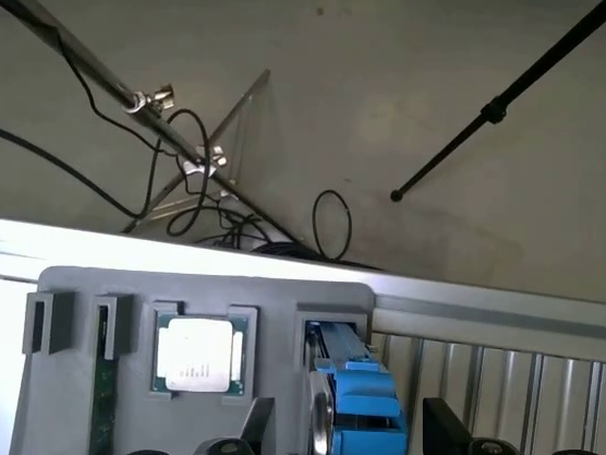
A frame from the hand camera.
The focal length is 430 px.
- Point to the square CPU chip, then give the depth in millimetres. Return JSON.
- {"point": [196, 355], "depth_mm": 248}
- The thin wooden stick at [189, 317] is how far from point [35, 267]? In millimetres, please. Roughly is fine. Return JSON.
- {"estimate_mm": null}
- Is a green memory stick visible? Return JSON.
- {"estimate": true}
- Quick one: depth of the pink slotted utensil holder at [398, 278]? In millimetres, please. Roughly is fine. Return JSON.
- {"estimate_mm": null}
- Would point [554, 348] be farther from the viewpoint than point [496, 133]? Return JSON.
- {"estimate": false}
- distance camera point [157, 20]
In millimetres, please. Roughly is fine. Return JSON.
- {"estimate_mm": 1159}
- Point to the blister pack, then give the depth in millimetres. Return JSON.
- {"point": null, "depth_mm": null}
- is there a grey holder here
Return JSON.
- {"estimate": true}
